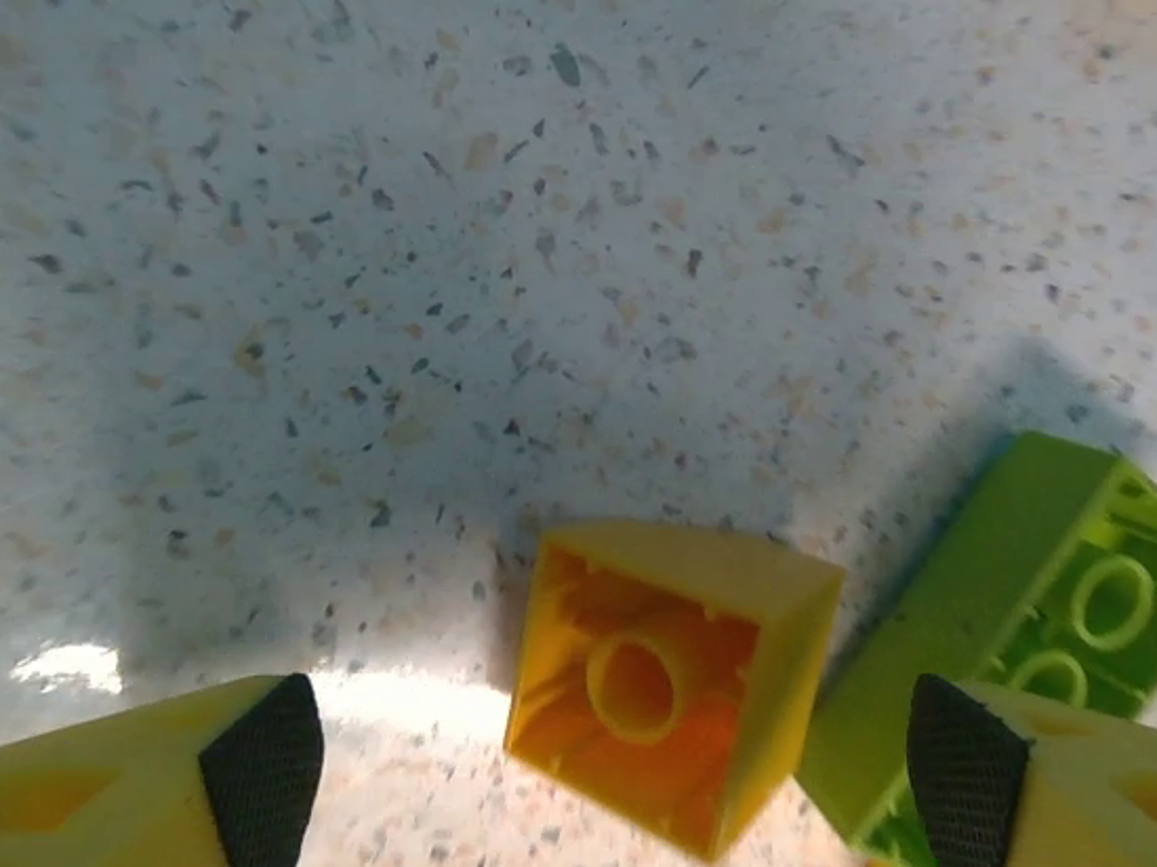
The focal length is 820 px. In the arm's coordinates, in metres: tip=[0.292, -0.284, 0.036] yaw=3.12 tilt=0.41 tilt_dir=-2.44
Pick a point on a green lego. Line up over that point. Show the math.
Green lego: pixel (1069, 583)
Going straight down, the gripper lands at: (593, 683)
Offset right in the picture ≈ 0.067 m
Offset up in the picture ≈ 0.006 m
Picture right, in the arm's axes = (cos(yaw), sin(yaw)) = (cos(3.12), sin(3.12)) = (-1.000, 0.022)
Picture up, in the arm's axes = (-sin(yaw), cos(yaw)) = (-0.022, -1.000)
Move = offset right × picture right + offset up × picture up = 0.067 × (-1.000, 0.022) + 0.006 × (-0.022, -1.000) = (-0.067, -0.005) m
New position = tip + move = (0.292, -0.284) + (-0.067, -0.005) = (0.225, -0.289) m
Length of the move = √((-0.067)² + (-0.005)²) = 0.067 m
Lined up before the move (within 0.02 m)? 0.067 ≥ 0.02, so no
